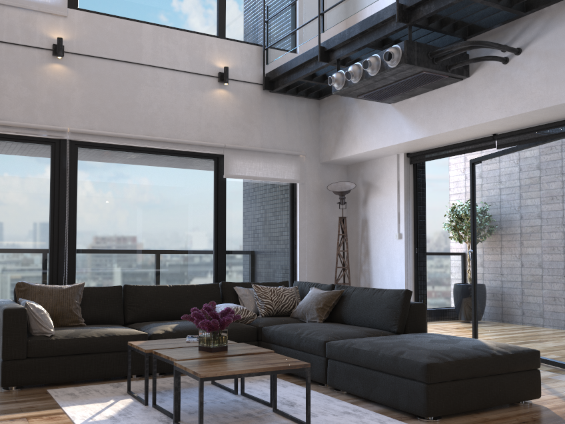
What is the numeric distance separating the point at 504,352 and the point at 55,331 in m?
3.14

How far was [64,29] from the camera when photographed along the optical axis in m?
5.57

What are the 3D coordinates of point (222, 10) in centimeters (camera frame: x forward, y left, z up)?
(652, 65, 220)

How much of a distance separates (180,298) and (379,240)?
7.84 feet

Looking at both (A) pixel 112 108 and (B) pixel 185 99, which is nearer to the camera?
(A) pixel 112 108

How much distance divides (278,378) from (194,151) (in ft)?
8.79

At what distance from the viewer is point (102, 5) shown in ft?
19.2

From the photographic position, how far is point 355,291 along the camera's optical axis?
5169 mm

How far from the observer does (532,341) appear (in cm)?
559

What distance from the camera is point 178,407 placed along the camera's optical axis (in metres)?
3.30

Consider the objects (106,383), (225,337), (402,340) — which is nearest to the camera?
(225,337)

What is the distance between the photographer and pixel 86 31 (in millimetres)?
5681

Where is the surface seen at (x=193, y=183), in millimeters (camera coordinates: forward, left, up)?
(6234, 942, 299)

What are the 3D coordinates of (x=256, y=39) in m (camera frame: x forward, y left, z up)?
(6.73, 0.30, 1.94)

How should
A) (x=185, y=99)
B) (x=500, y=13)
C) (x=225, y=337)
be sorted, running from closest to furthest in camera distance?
(x=225, y=337) < (x=500, y=13) < (x=185, y=99)

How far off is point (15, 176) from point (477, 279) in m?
4.83

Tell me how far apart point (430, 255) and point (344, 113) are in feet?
11.7

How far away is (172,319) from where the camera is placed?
535cm

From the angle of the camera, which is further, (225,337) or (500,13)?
(500,13)

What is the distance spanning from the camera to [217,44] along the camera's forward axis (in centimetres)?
640

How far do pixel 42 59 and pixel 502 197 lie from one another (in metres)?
4.69

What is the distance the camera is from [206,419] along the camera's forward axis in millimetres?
3348

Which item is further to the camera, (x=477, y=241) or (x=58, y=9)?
(x=477, y=241)
